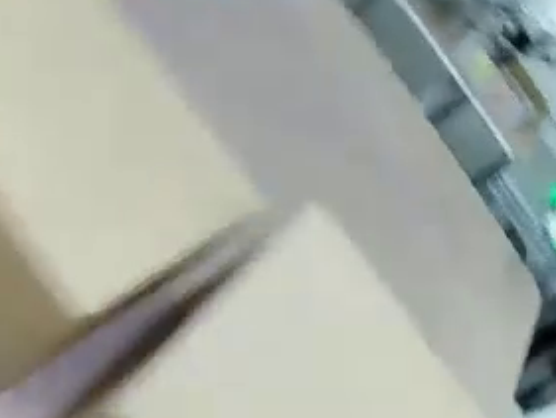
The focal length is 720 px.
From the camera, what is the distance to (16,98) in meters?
0.340

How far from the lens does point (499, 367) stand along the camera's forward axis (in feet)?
2.679

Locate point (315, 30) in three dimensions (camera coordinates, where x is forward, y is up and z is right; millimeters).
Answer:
(966, 245, 49)

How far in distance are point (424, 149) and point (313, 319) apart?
65.5 cm

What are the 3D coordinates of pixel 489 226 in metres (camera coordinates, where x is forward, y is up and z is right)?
(1.061, -0.025, 0.321)

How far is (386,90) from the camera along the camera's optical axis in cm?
104.5

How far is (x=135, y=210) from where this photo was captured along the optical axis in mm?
358

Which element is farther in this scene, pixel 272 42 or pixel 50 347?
pixel 272 42

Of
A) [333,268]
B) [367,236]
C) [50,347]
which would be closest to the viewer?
[50,347]

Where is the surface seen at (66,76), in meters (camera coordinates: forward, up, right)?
(0.377, 0.073, -0.116)

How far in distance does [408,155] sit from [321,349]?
1.965 ft

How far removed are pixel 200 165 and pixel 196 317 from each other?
10.2 centimetres

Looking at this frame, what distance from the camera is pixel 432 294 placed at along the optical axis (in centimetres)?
78.1

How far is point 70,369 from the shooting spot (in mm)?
382

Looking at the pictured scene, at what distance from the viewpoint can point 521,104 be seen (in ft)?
6.740

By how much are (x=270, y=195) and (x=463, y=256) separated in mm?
376

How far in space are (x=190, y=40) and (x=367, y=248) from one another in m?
0.275

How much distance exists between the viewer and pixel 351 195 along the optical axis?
770 millimetres

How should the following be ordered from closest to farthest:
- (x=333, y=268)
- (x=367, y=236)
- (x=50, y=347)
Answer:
(x=50, y=347) → (x=333, y=268) → (x=367, y=236)

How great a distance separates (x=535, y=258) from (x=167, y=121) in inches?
65.60

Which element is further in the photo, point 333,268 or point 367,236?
point 367,236

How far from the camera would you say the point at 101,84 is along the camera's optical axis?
0.396 meters
